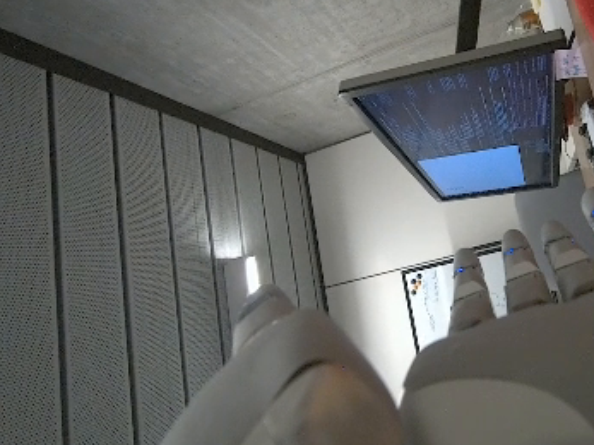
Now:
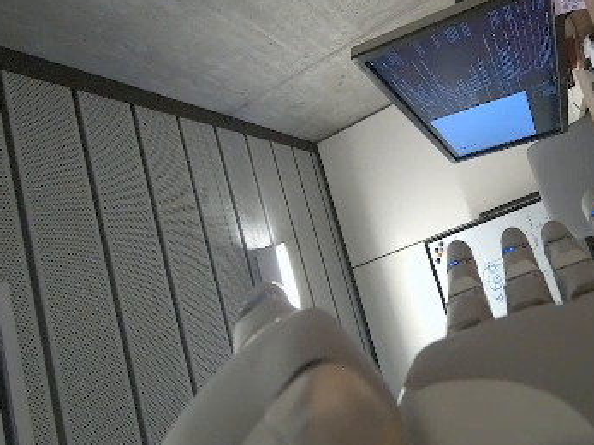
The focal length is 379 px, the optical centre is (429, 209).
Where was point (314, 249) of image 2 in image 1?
[287, 264]
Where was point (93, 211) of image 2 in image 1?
[49, 203]
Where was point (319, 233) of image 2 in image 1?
[295, 248]
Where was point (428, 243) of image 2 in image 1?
[406, 273]
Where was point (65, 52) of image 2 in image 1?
[45, 32]
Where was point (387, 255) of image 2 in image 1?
[364, 279]
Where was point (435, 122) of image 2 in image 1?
[423, 162]
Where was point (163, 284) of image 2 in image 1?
[116, 289]
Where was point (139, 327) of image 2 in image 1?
[81, 334]
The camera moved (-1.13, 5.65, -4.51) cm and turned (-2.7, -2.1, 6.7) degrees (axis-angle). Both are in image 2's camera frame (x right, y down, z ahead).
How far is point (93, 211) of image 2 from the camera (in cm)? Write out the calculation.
In image 1: (49, 203)
Lens distortion: small
Corrected for the turn = (49, 203) rotated by (2.7, 2.1, -6.7) degrees = (77, 228)
Parallax in y = 228 - 211 = 17 px
Pixels from centre = 228 - 209 = 19 px
Depth = (focal length * move down - pixels from centre * move ahead) / parallax = (379 * 5.65 - 19 * (-4.51)) / 17 = (2141.35 - (-85.69)) / 17 = 2227.04 / 17 = 131.0 cm
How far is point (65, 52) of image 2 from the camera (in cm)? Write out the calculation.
In image 1: (45, 32)
Lens distortion: small, but non-square pixels can throw off triangulation
Estimated depth ~ 133.6 cm
